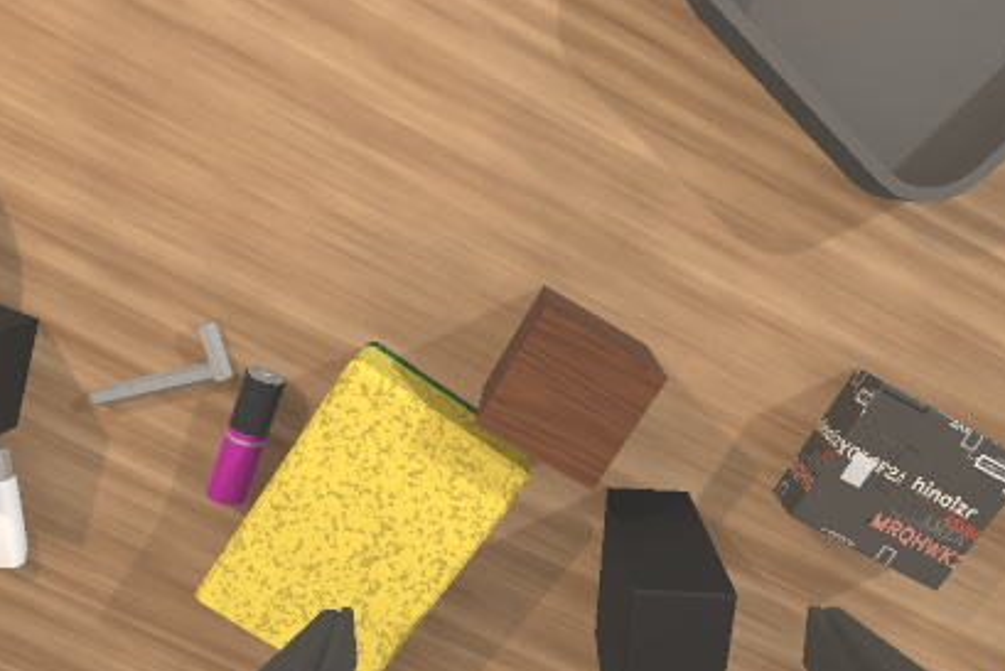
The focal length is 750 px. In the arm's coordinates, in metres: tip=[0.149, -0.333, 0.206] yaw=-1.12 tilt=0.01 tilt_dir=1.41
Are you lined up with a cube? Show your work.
Cube: pixel (568, 389)
Spot straight below the gripper: (557, 414)
Offset right in the picture ≈ 0.004 m
Offset up in the picture ≈ 0.008 m
Picture right, in the arm's axes = (cos(yaw), sin(yaw)) = (cos(-1.12), sin(-1.12)) = (0.436, -0.900)
Picture up, in the arm's axes = (-sin(yaw), cos(yaw)) = (0.900, 0.436)
Move = offset right × picture right + offset up × picture up = 0.004 × (0.436, -0.900) + 0.008 × (0.900, 0.436) = (0.009, 0.000) m
Goal = tip + move = (0.149, -0.333) + (0.009, 0.000) = (0.158, -0.333) m
Length of the move = √(0.009² + 0.000²) = 0.009 m
Lined up (within 0.02 m)? 0.009 < 0.02, so yes
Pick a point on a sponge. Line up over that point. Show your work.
Sponge: pixel (367, 512)
Spot straight below the gripper: (557, 414)
Offset right in the picture ≈ -0.064 m
Offset up in the picture ≈ -0.038 m
Picture right, in the arm's axes = (cos(yaw), sin(yaw)) = (cos(-1.12), sin(-1.12)) = (0.436, -0.900)
Picture up, in the arm's axes = (-sin(yaw), cos(yaw)) = (0.900, 0.436)
Move = offset right × picture right + offset up × picture up = -0.064 × (0.436, -0.900) + (-0.038) × (0.900, 0.436) = (-0.062, 0.041) m
Goal = tip + move = (0.149, -0.333) + (-0.062, 0.041) = (0.087, -0.292) m
Length of the move = √((-0.062)² + 0.041²) = 0.074 m
Lined up already (within 0.02 m)? 0.074 ≥ 0.02, so no
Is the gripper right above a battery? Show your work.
Battery: pixel (246, 436)
Spot straight below the gripper: (557, 414)
Offset right in the picture ≈ -0.108 m
Offset up in the picture ≈ -0.016 m
Picture right, in the arm's axes = (cos(yaw), sin(yaw)) = (cos(-1.12), sin(-1.12)) = (0.436, -0.900)
Picture up, in the arm's axes = (-sin(yaw), cos(yaw)) = (0.900, 0.436)
Move = offset right × picture right + offset up × picture up = -0.108 × (0.436, -0.900) + (-0.016) × (0.900, 0.436) = (-0.061, 0.090) m
Goal = tip + move = (0.149, -0.333) + (-0.061, 0.090) = (0.088, -0.243) m
Length of the move = √((-0.061)² + 0.090²) = 0.109 m
Lined up (within 0.02 m)? 0.109 ≥ 0.02, so no
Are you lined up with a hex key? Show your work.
Hex key: pixel (173, 377)
Spot straight below the gripper: (557, 414)
Offset right in the picture ≈ -0.135 m
Offset up in the picture ≈ 0.003 m
Picture right, in the arm's axes = (cos(yaw), sin(yaw)) = (cos(-1.12), sin(-1.12)) = (0.436, -0.900)
Picture up, in the arm's axes = (-sin(yaw), cos(yaw)) = (0.900, 0.436)
Move = offset right × picture right + offset up × picture up = -0.135 × (0.436, -0.900) + 0.003 × (0.900, 0.436) = (-0.056, 0.123) m
Goal = tip + move = (0.149, -0.333) + (-0.056, 0.123) = (0.093, -0.210) m
Length of the move = √((-0.056)² + 0.123²) = 0.135 m
Lined up (within 0.02 m)? 0.135 ≥ 0.02, so no
